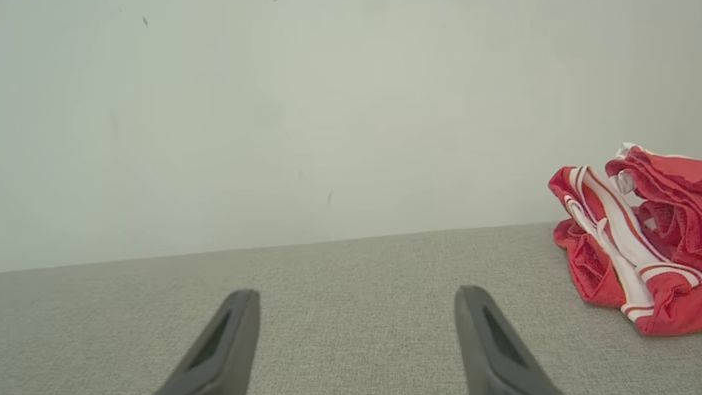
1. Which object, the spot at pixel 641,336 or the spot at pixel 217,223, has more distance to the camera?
spot at pixel 217,223
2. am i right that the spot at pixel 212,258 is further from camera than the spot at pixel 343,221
Nope.
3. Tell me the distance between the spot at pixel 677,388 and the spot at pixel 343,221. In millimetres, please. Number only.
492
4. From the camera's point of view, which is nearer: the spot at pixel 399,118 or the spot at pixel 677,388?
spot at pixel 677,388
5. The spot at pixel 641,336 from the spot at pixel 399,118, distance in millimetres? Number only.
423
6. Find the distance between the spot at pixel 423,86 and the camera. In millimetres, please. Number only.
633
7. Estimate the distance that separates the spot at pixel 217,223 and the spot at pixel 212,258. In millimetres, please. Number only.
234
